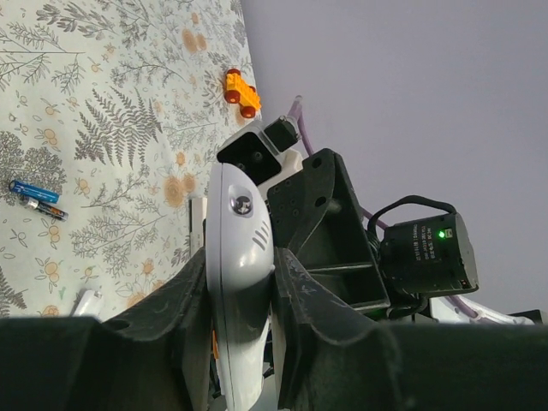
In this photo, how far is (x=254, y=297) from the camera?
0.112 m

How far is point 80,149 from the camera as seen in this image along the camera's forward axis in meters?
0.385

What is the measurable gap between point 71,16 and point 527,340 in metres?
0.487

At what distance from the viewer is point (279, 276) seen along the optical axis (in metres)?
0.113

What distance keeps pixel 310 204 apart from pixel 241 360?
110 mm

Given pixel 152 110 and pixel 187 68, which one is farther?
pixel 187 68

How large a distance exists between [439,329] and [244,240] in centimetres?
7.4

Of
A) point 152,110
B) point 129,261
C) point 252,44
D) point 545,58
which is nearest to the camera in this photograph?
point 129,261

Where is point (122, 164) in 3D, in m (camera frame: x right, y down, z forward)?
(-0.185, -0.050, 0.439)

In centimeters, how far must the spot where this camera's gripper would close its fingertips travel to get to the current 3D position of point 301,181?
10.6

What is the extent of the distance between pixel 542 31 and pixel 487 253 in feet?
1.334

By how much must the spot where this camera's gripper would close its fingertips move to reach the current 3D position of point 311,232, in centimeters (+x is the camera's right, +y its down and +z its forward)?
(3.0, -0.6, 4.6)

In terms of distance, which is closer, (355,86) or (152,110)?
(152,110)

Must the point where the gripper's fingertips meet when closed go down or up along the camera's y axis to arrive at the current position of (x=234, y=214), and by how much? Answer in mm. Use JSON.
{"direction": "up", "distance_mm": 18}

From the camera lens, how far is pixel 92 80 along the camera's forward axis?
410 mm

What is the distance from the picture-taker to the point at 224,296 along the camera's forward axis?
0.107m

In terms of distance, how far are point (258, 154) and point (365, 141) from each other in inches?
22.25

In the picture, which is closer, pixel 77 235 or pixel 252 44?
pixel 77 235

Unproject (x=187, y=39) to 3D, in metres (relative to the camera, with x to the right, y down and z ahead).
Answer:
(-0.143, -0.272, 0.597)

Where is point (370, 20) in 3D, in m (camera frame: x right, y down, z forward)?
(0.192, -0.372, 0.751)

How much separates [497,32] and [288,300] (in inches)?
30.86

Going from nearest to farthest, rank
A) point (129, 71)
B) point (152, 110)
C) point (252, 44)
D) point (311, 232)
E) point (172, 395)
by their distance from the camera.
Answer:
point (172, 395) < point (311, 232) < point (129, 71) < point (152, 110) < point (252, 44)

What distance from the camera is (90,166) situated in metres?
0.395

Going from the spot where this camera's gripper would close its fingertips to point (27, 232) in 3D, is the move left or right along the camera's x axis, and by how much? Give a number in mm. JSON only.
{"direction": "left", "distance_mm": 214}

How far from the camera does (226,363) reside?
0.399 feet

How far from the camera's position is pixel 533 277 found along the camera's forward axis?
736 millimetres

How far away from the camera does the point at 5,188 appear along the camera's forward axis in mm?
308
